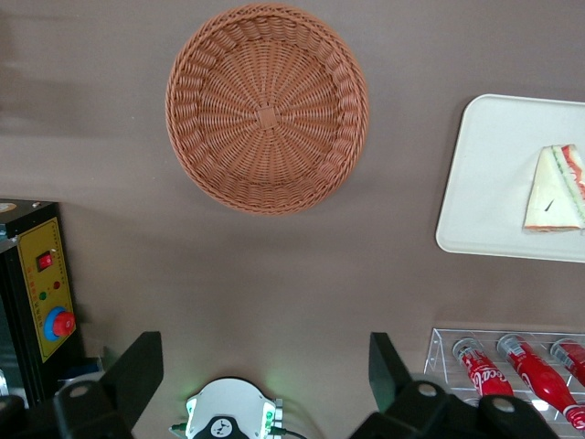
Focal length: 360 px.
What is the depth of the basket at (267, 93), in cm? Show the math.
Real span ≈ 28.8 cm
Opposite edges: (166, 109), (367, 109)
Span in pixels = 367 - 166 = 201 px
Distance from the camera = focal length · real span / span in pixels = 360 · 28.8 / 201 = 51.6 cm
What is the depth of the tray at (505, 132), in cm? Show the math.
Real span ≈ 27.1 cm
Opposite edges: (509, 256), (522, 98)
Span in pixels = √((522 - 509)² + (256 - 98)²) = 159 px
Distance from the camera = focal length · real span / span in pixels = 360 · 27.1 / 159 = 61.4 cm
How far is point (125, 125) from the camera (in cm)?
56.9
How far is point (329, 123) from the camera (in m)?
0.552
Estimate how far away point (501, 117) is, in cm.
55.7
